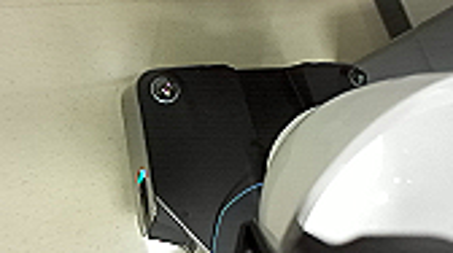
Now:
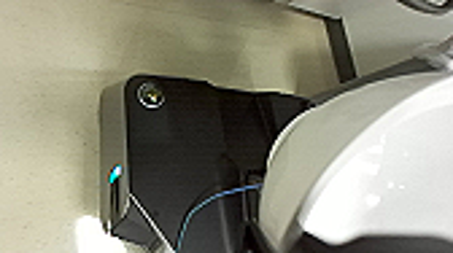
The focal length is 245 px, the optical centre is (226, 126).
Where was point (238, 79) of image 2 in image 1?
[267, 55]
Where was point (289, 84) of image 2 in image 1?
[328, 51]
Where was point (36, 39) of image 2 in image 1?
[61, 54]
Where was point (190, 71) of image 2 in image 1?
[213, 58]
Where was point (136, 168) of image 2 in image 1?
[158, 169]
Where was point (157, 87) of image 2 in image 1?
[171, 80]
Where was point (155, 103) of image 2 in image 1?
[169, 97]
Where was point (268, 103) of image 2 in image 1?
[300, 76]
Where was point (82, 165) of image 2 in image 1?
[120, 169]
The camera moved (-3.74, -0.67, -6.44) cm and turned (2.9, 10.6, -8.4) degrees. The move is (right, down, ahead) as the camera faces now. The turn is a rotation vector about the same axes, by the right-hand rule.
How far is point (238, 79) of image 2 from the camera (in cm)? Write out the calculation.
Match in image 1: (267, 55)
Lens distortion: small
With the camera's turn undone = (267, 55) rotated by (-2.9, -10.6, 8.4) degrees = (230, 73)
Disparity in x = 230 - 238 = -8 px, too small to triangulate
Estimated depth ≈ 106.3 cm
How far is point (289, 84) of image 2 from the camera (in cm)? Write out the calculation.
Match in image 1: (328, 51)
Lens distortion: small
With the camera's turn undone = (328, 51) rotated by (-2.9, -10.6, 8.4) degrees = (285, 80)
Disparity in x = 285 - 289 = -4 px, too small to triangulate
Estimated depth ≈ 123.7 cm
